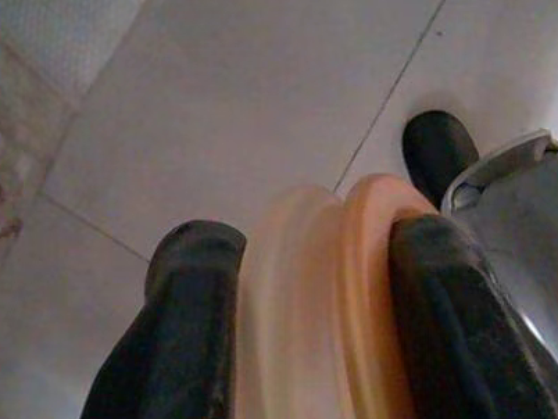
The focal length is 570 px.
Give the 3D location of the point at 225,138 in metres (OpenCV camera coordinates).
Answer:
(-0.061, -0.081, 0.644)

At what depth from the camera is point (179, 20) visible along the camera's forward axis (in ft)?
2.064

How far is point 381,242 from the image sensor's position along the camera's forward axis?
87 mm

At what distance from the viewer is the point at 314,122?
61.5 cm

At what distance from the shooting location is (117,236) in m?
0.711

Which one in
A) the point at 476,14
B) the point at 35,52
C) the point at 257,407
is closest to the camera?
the point at 257,407

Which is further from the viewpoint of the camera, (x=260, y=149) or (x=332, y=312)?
(x=260, y=149)

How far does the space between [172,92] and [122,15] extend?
103 mm

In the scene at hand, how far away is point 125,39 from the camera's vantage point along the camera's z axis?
65.0 centimetres

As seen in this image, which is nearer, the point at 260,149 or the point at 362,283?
the point at 362,283

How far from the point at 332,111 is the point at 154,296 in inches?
21.79

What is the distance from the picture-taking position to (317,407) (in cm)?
6.6

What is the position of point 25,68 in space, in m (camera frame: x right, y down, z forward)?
(-0.312, -0.174, 0.693)

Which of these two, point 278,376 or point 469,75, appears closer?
point 278,376

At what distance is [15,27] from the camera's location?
2.245 feet

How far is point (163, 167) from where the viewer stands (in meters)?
0.672

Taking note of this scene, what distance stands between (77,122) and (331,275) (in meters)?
0.670

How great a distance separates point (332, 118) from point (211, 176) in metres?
0.156

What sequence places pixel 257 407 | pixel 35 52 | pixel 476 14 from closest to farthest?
pixel 257 407
pixel 476 14
pixel 35 52

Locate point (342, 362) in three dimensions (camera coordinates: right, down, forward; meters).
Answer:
(0.008, 0.019, 0.070)

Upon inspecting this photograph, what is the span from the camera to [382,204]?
3.70 inches

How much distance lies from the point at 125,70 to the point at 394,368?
0.644m
